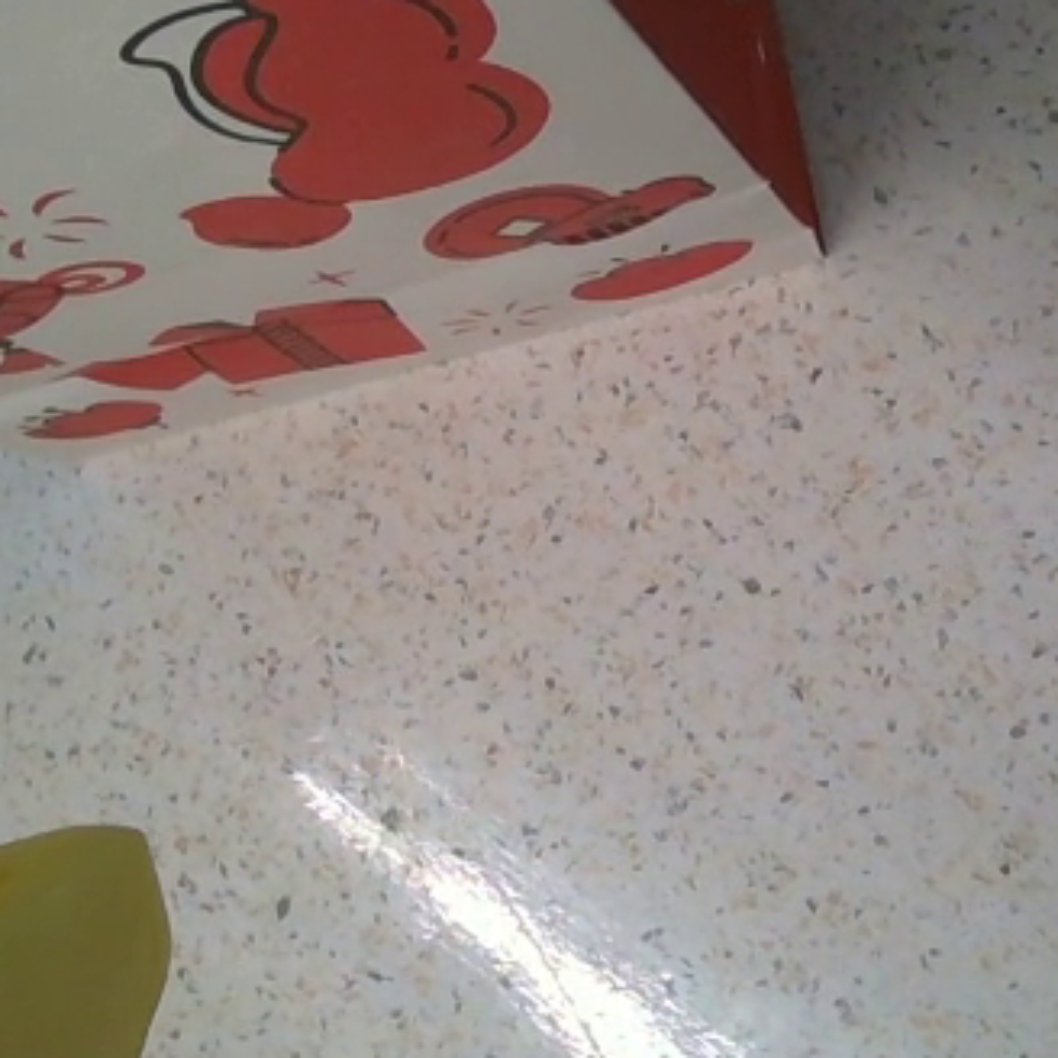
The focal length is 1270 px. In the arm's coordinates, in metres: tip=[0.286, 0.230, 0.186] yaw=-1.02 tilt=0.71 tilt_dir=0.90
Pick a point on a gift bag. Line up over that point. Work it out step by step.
Gift bag: at (191, 27)
Where the gripper would land: (953, 749)
Offset right in the picture ≈ -0.070 m
Offset up in the picture ≈ 0.091 m
Picture right, in the arm's axes = (cos(yaw), sin(yaw)) = (cos(-1.02), sin(-1.02)) = (0.523, -0.852)
Picture up, in the arm's axes = (-sin(yaw), cos(yaw)) = (0.852, 0.523)
Move = offset right × picture right + offset up × picture up = -0.070 × (0.523, -0.852) + 0.091 × (0.852, 0.523) = (0.041, 0.107) m
Target = tip + move = (0.286, 0.230) + (0.041, 0.107) = (0.327, 0.337) m
Distance to move = √(0.041² + 0.107²) = 0.115 m
Lined up before moving (within 0.02 m)? 0.115 ≥ 0.02, so no
